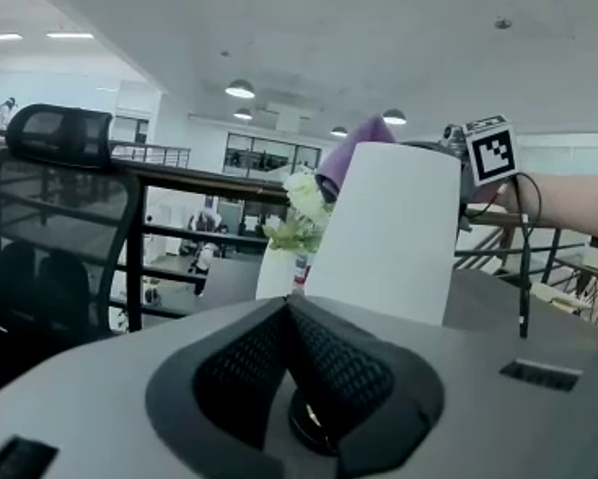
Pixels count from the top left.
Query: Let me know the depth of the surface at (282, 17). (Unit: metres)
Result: 2.698 metres.
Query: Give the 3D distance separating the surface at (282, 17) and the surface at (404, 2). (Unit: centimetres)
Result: 181.5 centimetres.
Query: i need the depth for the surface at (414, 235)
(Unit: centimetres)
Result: 20.9 centimetres.
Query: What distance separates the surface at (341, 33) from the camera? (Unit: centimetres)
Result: 298.8 centimetres.
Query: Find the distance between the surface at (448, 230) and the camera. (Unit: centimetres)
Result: 21.5 centimetres.
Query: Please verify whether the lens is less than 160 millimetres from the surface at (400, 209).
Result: No.
